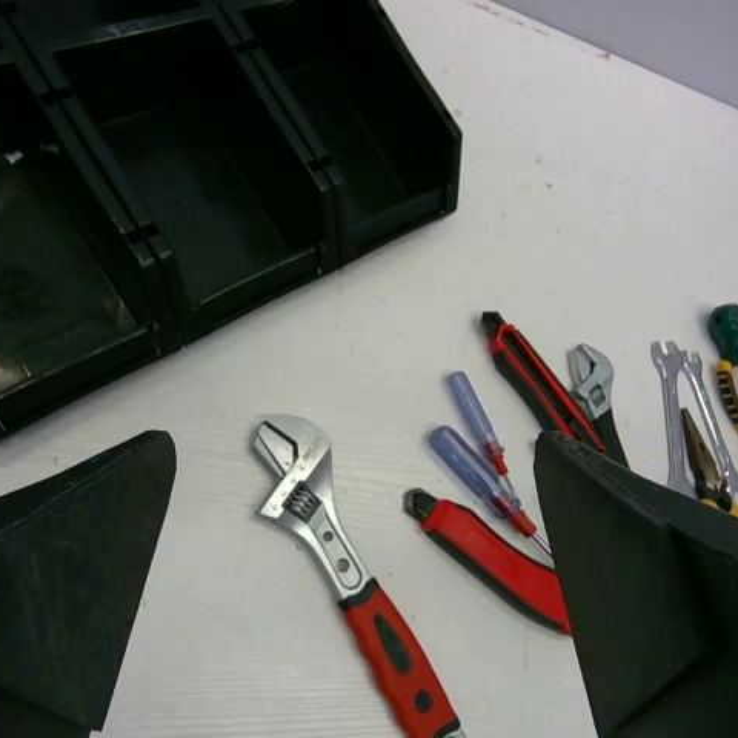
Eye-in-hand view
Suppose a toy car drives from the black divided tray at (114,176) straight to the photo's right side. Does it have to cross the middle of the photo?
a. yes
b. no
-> a. yes
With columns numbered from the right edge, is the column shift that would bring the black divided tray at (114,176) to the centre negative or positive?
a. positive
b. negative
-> b. negative
